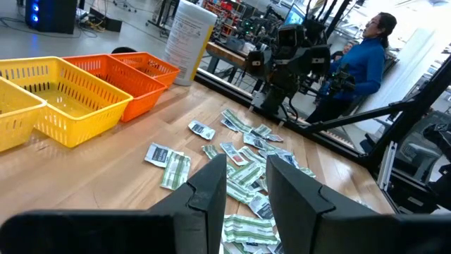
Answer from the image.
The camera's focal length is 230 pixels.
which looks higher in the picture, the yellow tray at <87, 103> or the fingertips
The yellow tray at <87, 103> is higher in the picture.
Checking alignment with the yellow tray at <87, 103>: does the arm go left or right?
For the yellow tray at <87, 103>, it's left.
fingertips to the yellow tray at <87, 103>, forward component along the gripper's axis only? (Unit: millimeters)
274 mm ahead.
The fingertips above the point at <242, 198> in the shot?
Yes.
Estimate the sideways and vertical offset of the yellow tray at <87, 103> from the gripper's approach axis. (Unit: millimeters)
You'd move 245 mm left and 33 mm down.
